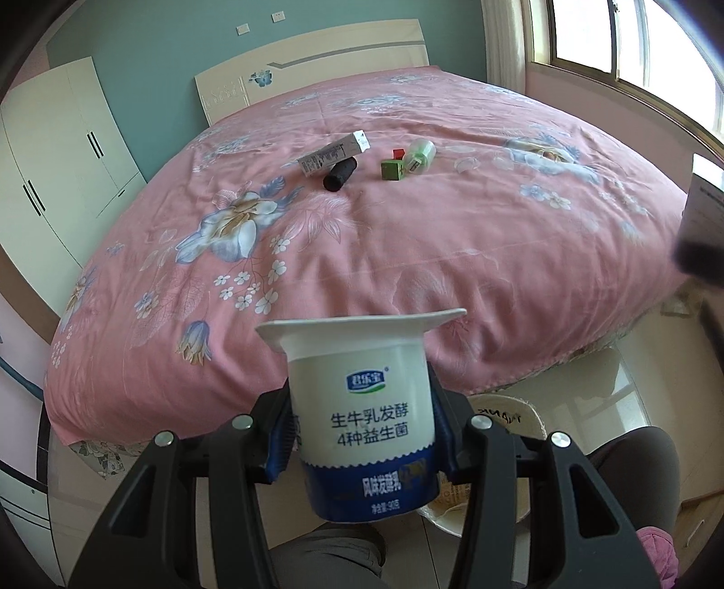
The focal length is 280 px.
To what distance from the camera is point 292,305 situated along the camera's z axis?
0.917ft

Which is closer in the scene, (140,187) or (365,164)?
(365,164)

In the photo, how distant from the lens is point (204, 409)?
27.0 centimetres

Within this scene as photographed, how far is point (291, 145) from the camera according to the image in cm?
63.1

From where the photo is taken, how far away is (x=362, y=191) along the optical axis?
1.296 feet

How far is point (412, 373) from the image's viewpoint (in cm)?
7.7

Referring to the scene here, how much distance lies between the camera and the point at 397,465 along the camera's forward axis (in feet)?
0.218

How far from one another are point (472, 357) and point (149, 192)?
119.7 centimetres

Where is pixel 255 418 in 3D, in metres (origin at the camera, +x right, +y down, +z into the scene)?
(-0.034, 0.037, 0.076)

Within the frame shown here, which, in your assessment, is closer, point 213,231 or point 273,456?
point 273,456

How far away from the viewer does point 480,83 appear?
992 mm

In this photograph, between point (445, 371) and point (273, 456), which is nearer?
point (273, 456)

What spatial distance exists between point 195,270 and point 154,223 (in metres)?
0.384

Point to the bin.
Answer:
(497, 412)

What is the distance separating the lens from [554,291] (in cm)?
26.6

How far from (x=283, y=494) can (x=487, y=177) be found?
859 mm

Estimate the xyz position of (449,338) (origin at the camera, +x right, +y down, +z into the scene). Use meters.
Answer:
(0.086, 0.039, 0.274)

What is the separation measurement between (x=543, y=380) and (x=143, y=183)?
312.8cm

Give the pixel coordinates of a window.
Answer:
[634, 41]
